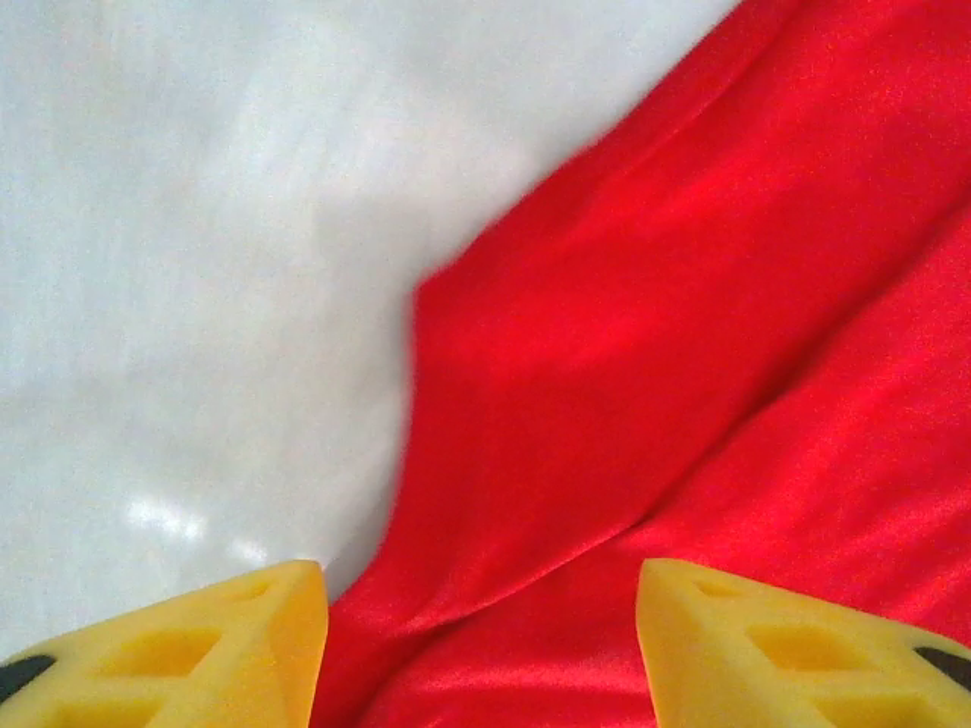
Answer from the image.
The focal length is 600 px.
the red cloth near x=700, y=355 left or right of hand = right
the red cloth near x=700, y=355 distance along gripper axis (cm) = 9.3
